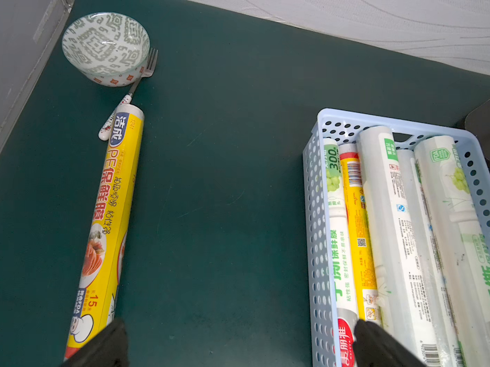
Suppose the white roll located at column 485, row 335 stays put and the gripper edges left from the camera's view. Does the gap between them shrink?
No
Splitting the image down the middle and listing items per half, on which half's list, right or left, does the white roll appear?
Right
